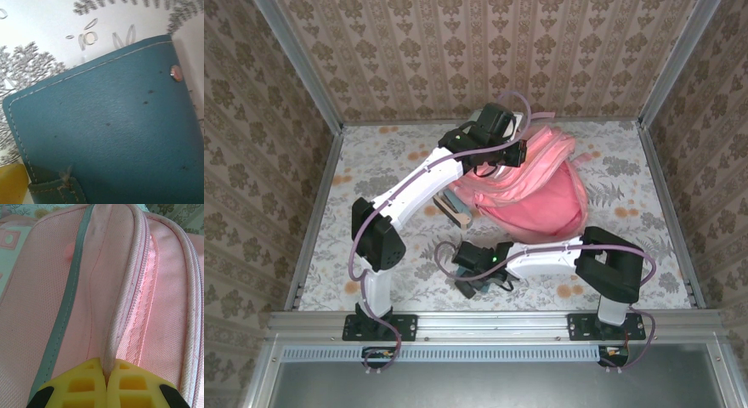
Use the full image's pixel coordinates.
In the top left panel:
Operator: How do I reposition the tool tip sideways and up or down so it's aimed at the teal leather case at (118, 138)?
Robot: Move 0.002 metres left and 0.023 metres up to align with the teal leather case at (118, 138).
